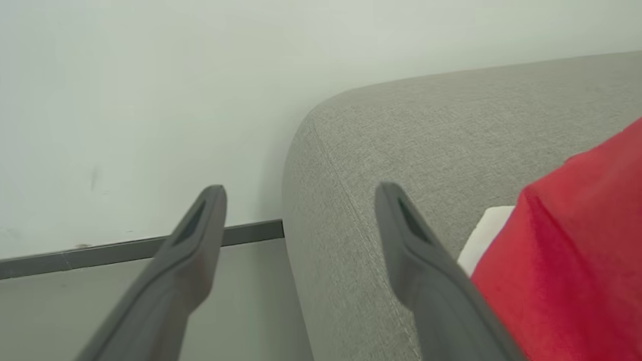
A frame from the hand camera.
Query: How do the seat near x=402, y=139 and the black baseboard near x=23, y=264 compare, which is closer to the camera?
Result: the seat
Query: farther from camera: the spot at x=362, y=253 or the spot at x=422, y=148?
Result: the spot at x=422, y=148
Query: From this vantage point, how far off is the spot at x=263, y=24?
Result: about 453 mm
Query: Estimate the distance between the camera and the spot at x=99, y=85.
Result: about 447 mm
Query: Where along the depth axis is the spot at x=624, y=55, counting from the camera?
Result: about 487 mm
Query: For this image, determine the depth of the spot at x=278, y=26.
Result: about 459 mm
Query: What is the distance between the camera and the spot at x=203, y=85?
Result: about 481 mm
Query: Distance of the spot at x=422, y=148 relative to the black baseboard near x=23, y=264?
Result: about 679 mm
